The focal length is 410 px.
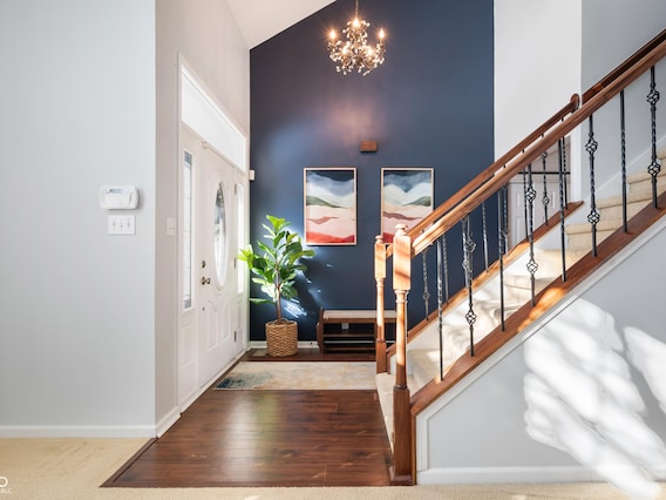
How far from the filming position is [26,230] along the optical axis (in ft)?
8.42

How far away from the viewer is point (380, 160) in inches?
193

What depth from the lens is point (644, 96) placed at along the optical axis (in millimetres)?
3111

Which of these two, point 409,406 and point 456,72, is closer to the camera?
point 409,406

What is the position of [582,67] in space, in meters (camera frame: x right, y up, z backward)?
(2.02, 1.48, -3.28)

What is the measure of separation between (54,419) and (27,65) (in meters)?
2.13

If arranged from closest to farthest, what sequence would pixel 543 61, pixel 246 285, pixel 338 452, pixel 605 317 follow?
pixel 605 317 < pixel 338 452 < pixel 543 61 < pixel 246 285

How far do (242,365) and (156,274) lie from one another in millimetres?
1869

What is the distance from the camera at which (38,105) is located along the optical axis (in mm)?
2560

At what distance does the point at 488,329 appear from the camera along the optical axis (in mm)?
2748

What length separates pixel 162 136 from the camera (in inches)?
104

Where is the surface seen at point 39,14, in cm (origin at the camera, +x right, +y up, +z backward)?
(-176, 141, -255)

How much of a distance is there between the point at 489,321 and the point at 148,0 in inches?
115

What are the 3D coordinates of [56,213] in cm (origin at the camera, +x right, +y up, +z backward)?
(-166, 22, -256)

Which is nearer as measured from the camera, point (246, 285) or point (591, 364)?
point (591, 364)

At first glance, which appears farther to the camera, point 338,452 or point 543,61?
point 543,61

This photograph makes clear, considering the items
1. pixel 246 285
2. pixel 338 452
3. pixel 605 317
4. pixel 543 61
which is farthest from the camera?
pixel 246 285

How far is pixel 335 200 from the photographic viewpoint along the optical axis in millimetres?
4897

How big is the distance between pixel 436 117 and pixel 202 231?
3091 millimetres

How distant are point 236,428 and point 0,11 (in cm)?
289

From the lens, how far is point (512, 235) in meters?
4.74

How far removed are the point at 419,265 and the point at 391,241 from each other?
1.47 ft

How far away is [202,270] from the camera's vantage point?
11.3ft
